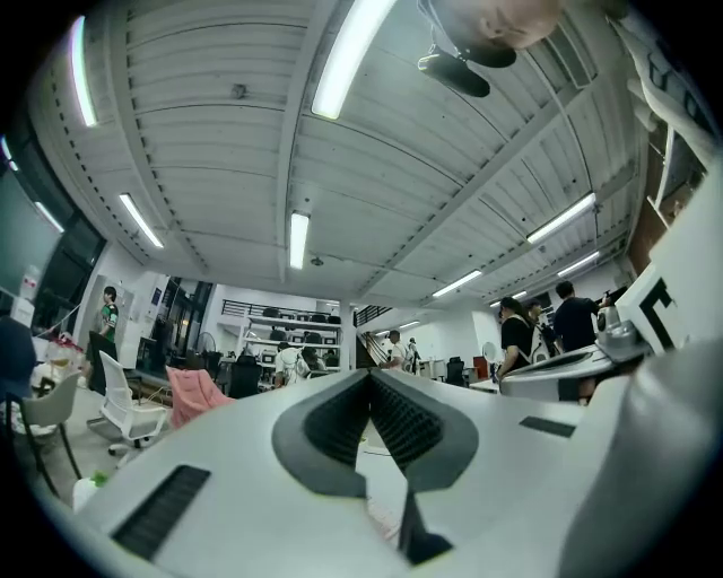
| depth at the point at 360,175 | 62.9 inches |
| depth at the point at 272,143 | 47.1 inches |
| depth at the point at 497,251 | 108.4 inches |
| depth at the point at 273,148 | 48.8 inches |
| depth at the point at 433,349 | 207.0 inches |
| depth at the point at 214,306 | 186.8 inches |
